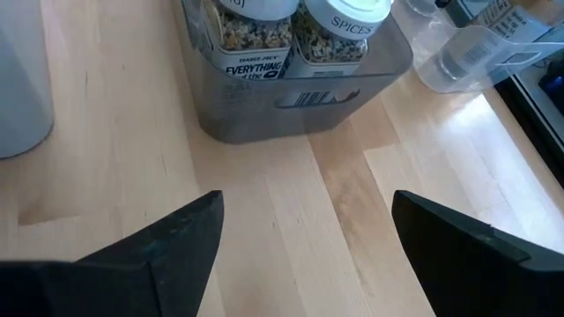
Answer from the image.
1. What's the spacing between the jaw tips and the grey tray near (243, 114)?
9 cm
